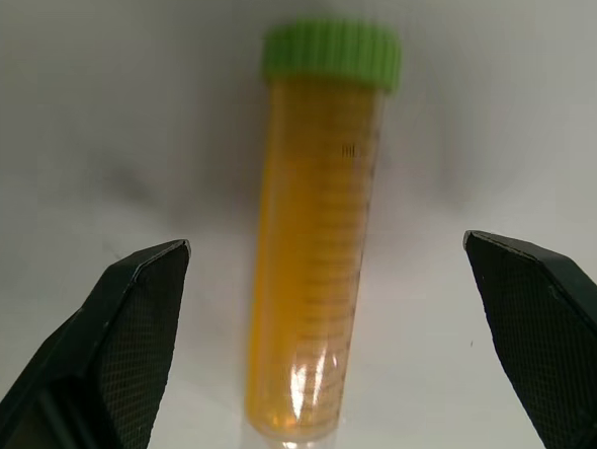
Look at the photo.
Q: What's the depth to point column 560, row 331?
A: approximately 6.7 cm
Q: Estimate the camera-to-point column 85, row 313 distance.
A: approximately 6.2 cm
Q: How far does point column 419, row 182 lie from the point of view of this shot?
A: approximately 11.5 cm
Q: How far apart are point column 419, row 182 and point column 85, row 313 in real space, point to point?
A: approximately 8.9 cm
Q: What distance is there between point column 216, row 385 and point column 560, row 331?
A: approximately 9.6 cm
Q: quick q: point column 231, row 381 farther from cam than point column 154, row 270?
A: yes
